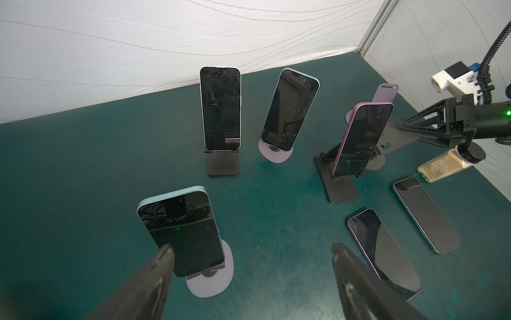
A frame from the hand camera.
- Would the purple phone @ (x=371, y=114) need a longer hook than the teal phone @ (x=176, y=216) to pull it in to the camera?
A. no
B. yes
- B.
- In a left-right mirrored copy of the photo, which side of the teal phone @ (x=176, y=216) is the purple phone @ (x=371, y=114) on, right or left?
A. right
B. left
- B.
- Would someone who claims the purple phone @ (x=371, y=114) lies left of the image centre be mistaken?
A. yes
B. no
- A.
